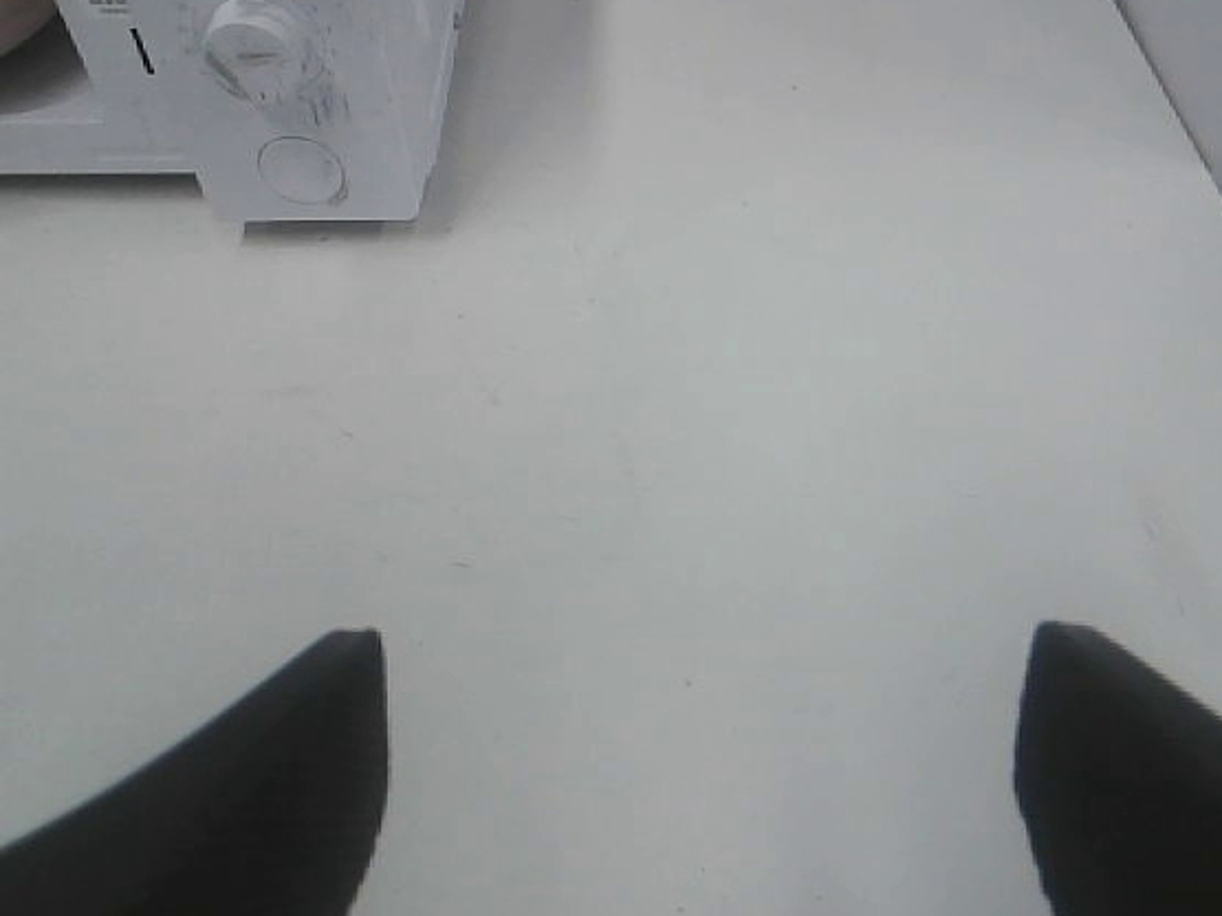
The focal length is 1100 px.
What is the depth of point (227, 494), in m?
0.43
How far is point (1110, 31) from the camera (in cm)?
66.0
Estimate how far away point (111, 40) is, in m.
0.43
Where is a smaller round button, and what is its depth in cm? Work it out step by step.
Location: (300, 170)
Opposite edges: (260, 170), (342, 170)
Apparent size = 342 − 260 = 82 px
Actual size ≈ 3.5 cm
Depth = focal length × actual size / apparent size = 1100 × 3.5 / 82 = 47.0 cm
